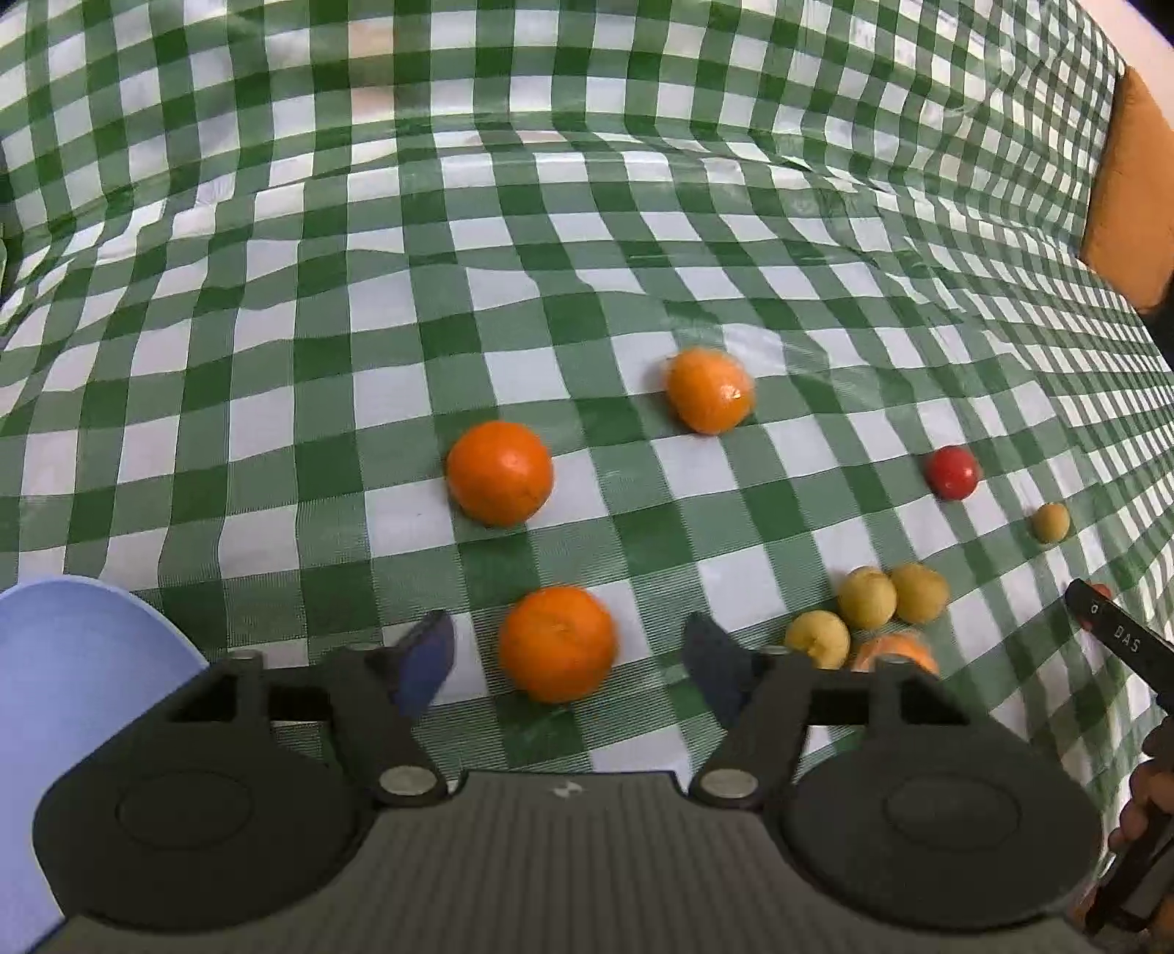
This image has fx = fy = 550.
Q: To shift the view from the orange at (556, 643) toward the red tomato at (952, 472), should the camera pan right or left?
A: right
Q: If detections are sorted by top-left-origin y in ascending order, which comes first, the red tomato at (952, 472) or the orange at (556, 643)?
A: the red tomato
